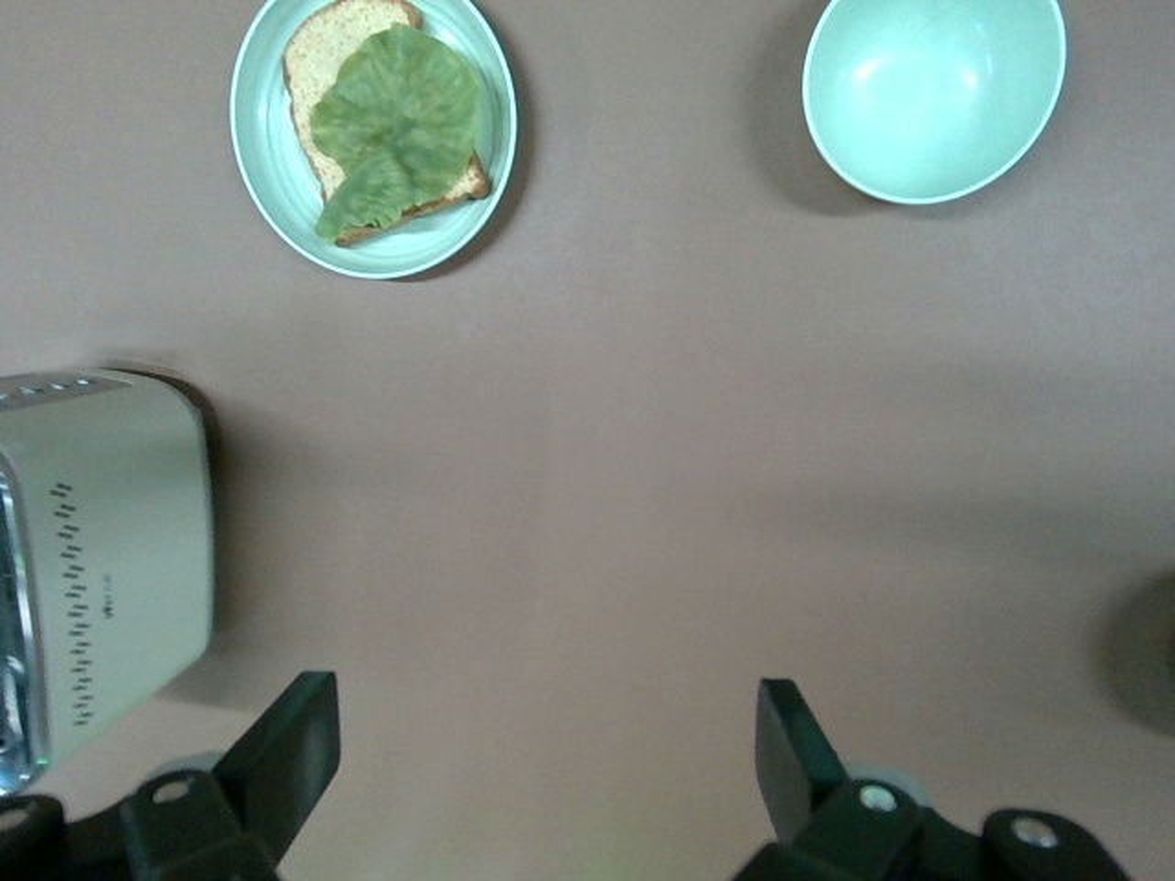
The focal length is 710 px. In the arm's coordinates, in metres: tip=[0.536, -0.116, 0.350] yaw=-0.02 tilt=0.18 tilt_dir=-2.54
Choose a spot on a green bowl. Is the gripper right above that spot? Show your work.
Green bowl: pixel (928, 92)
Where the gripper would land: (652, 439)
Error right in the picture: about 0.168 m
Error up in the picture: about 0.215 m
Picture right, in the arm's axes = (cos(yaw), sin(yaw)) = (cos(-0.02), sin(-0.02)) = (1.000, -0.020)
Picture up, in the arm's axes = (-sin(yaw), cos(yaw)) = (0.020, 1.000)
Move = error right * picture right + error up * picture up = 0.168 * (1.000, -0.020) + 0.215 * (0.020, 1.000) = (0.172, 0.212) m
Goal = tip + move = (0.536, -0.116) + (0.172, 0.212) = (0.708, 0.096) m
Distance to move = sqrt(0.172^2 + 0.212^2) = 0.273 m
Lined up (within 0.02 m)? 0.273 >= 0.02, so no
